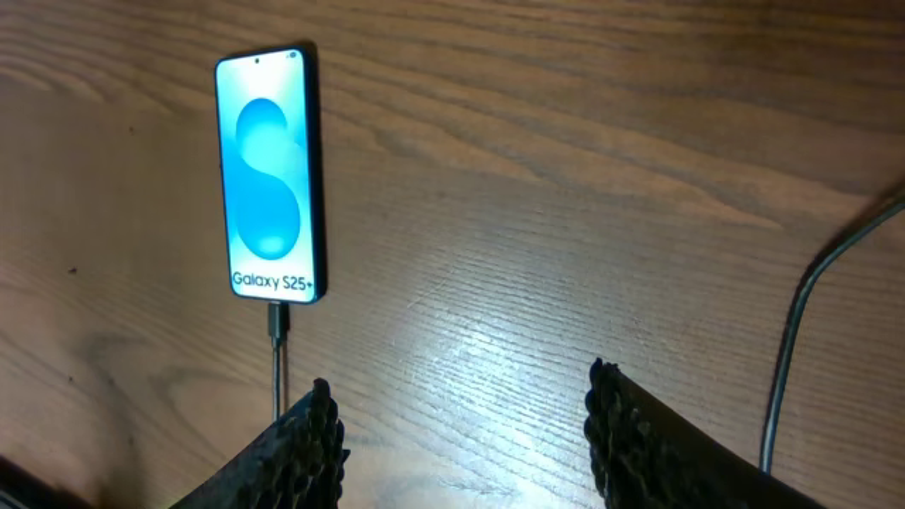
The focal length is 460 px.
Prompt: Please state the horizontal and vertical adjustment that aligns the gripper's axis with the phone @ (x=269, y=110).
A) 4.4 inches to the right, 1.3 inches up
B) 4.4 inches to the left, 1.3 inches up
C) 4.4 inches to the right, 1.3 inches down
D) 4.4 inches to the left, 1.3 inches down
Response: B

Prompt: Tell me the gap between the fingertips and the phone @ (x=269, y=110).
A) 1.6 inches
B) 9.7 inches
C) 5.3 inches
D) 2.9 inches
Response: B

